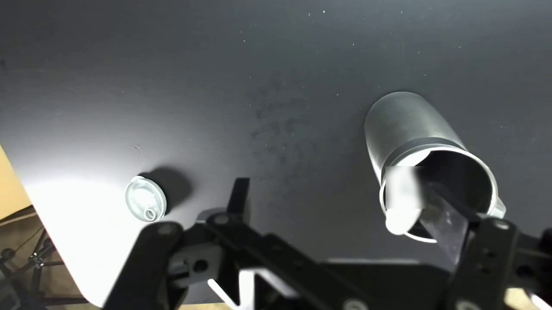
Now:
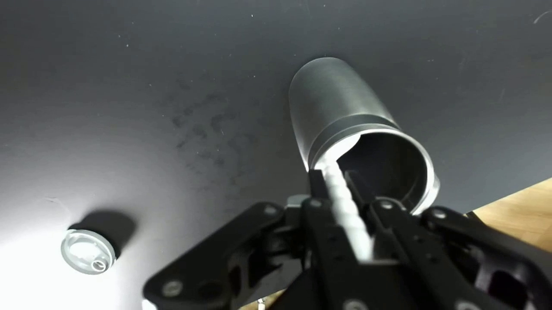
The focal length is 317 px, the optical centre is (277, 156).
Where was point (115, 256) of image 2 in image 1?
[165, 211]
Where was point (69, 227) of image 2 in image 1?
[139, 174]
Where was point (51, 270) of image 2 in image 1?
[110, 205]
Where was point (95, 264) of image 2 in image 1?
[147, 212]
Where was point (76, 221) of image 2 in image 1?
[146, 171]
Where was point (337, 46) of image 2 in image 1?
[419, 90]
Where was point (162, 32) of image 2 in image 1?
[275, 37]
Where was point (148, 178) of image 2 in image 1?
[217, 154]
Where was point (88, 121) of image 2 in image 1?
[190, 91]
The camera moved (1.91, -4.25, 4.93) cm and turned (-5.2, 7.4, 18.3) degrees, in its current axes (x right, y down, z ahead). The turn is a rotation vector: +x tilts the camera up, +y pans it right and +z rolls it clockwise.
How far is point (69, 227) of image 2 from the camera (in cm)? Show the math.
In image 1: (139, 174)
Lens distortion: small
Without the rotation = (139, 174) rotated by (5.2, -7.4, -18.3) degrees = (98, 198)
Parallax in x = 98 − 69 = 29 px
Pixels from centre = 98 − 277 = -179 px
Depth = (focal length × move right − pixels from centre × move ahead) ÷ parallax = (317 × 1.91 − (-179) × 4.93) ÷ 29 = (605.47 − (-882.47)) ÷ 29 = 1487.94 ÷ 29 = 51.3 cm
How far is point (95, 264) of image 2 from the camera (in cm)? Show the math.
In image 1: (147, 212)
Lens distortion: small
Without the rotation = (147, 212) rotated by (5.2, -7.4, -18.3) degrees = (121, 232)
Parallax in y = 232 − 264 = -32 px
Pixels from centre = 232 − 156 = 76 px
Depth = (focal length × move down − pixels from centre × move ahead) ÷ parallax = (317 × (-4.25) − 76 × 4.93) ÷ (-32) = (-1347.25 − 374.68) ÷ (-32) = -1721.93 ÷ (-32) = 53.8 cm
